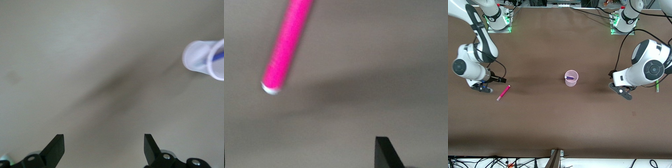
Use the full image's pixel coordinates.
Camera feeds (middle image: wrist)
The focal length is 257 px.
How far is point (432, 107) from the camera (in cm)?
23.0
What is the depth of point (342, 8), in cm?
20.7
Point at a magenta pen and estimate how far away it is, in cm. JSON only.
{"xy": [294, 18], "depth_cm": 20.1}
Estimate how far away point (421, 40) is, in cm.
21.2
